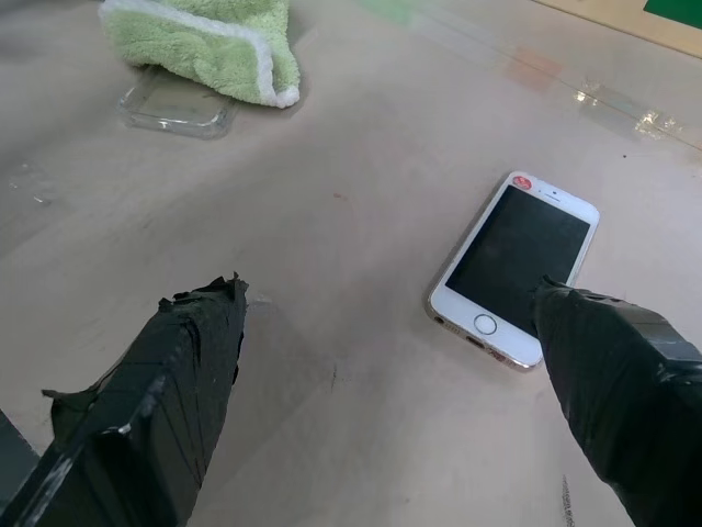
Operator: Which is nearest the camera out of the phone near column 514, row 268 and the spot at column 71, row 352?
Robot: Going with the spot at column 71, row 352.
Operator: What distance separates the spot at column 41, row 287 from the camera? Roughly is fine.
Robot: Around 16 centimeters.
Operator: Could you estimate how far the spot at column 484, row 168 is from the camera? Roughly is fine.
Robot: The spot at column 484, row 168 sits about 23 centimeters away.
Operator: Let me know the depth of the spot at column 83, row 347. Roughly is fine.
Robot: Depth: 15 centimeters.
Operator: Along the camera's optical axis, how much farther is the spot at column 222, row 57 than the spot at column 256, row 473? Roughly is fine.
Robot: Around 12 centimeters, I think.
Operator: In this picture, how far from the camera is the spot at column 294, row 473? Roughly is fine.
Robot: That's 13 centimeters.
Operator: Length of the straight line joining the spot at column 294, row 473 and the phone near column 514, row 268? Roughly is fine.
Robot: About 13 centimeters.
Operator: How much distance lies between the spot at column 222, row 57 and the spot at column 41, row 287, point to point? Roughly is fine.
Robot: Roughly 16 centimeters.
